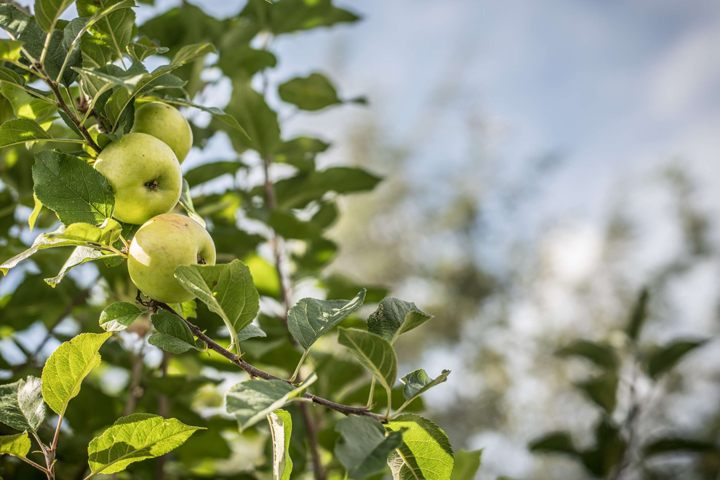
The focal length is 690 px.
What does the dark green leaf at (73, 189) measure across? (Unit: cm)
approximately 4.1 cm
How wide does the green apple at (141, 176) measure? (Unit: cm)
approximately 6.3 cm
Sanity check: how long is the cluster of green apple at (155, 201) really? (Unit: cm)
approximately 14.7 cm
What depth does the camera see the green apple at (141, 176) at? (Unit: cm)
approximately 50.7 cm
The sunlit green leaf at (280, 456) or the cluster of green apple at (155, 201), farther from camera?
the cluster of green apple
